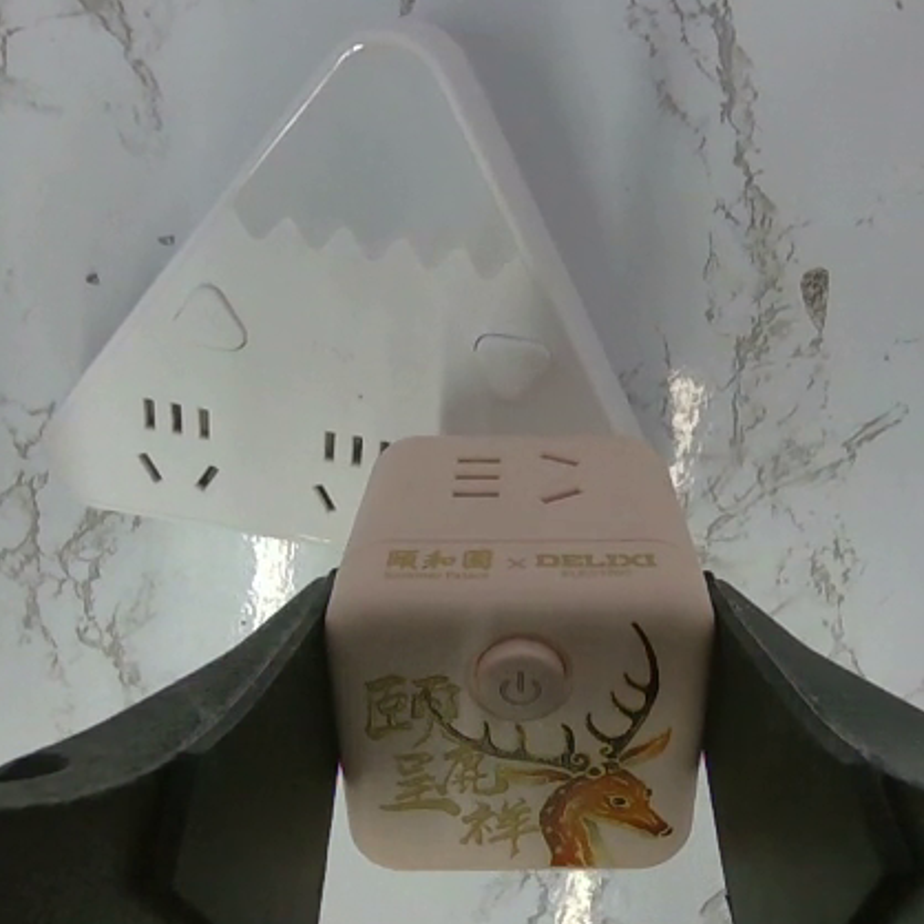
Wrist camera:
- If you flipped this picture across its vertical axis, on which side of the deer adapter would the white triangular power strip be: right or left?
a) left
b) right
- b
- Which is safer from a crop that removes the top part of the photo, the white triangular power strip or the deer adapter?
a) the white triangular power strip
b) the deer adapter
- b
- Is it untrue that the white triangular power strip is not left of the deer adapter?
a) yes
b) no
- a
